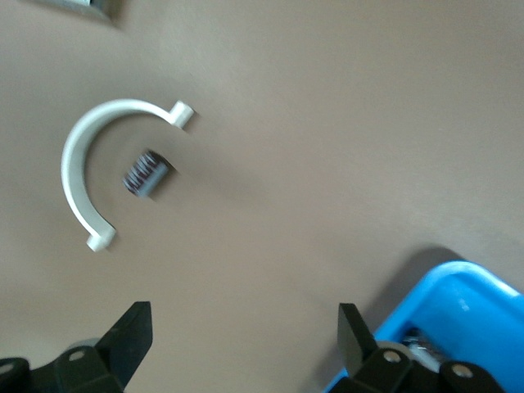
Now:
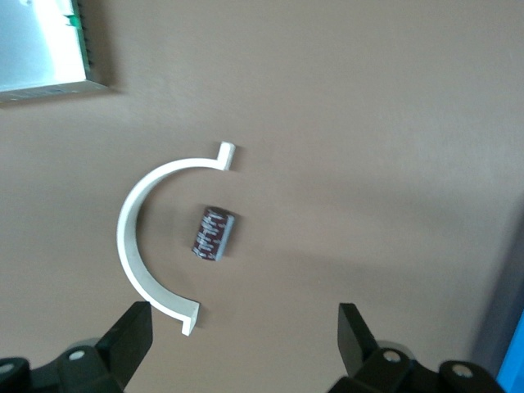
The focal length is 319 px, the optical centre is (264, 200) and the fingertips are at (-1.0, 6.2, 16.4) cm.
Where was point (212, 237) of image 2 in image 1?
[142, 176]
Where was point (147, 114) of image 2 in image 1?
[133, 54]
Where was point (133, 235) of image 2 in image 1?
[82, 149]
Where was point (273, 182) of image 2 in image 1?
[211, 153]
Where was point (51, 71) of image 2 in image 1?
out of view
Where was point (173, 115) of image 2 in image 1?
[153, 64]
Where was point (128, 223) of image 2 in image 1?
[81, 136]
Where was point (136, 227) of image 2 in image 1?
[88, 144]
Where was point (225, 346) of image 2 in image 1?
[122, 274]
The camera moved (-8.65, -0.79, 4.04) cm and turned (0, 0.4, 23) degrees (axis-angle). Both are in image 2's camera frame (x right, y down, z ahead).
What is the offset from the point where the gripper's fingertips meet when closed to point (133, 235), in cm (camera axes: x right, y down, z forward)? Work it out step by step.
Match in image 1: (82, 149)
Lens distortion: small
Corrected for the turn = (82, 149) rotated by (0, -0.4, -23) degrees = (74, 225)
Disparity in x = 74 - 133 = -59 px
Pixels from centre = 74 - 264 = -190 px
Depth = (focal length * move right - pixels from centre * move ahead) / disparity = (319 * (-8.65) - (-190) * 4.04) / (-59) = (-2759.35 - (-767.6)) / (-59) = -1991.75 / (-59) = 33.8 cm
Right of the camera: about -14.0 cm
Down from the camera: about 3.8 cm
From the fingertips = (right, down, depth) - fingertips = (-14.0, 3.8, 33.8) - (-1.0, 6.2, 16.4) = (-13.0, -2.4, 17.4) cm
Would the fingertips close on that exact spot? no
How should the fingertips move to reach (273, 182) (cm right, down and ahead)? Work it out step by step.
Match in image 1: (211, 153)
Lens distortion: small
Corrected for the turn = (211, 153) rotated by (0, -0.4, -23) degrees = (195, 178)
Disparity in x = 195 - 273 = -78 px
Pixels from centre = 195 - 264 = -69 px
Depth = (focal length * move right - pixels from centre * move ahead) / disparity = (319 * (-8.65) - (-69) * 4.04) / (-78) = (-2759.35 - (-278.76)) / (-78) = -2480.59 / (-78) = 31.8 cm
Right of the camera = (x - centre x) * depth / focal length = (273 - 264) * 31.8 / 319 = 0.9 cm
Down from the camera = (y - centre y) * depth / focal length = (182 - 200) * 31.8 / 319 = -1.8 cm
From the fingertips = (right, down, depth) - fingertips = (0.9, -1.8, 31.8) - (-1.0, 6.2, 16.4) = (1.9, -8.0, 15.4) cm
Would the fingertips close on that exact spot? no
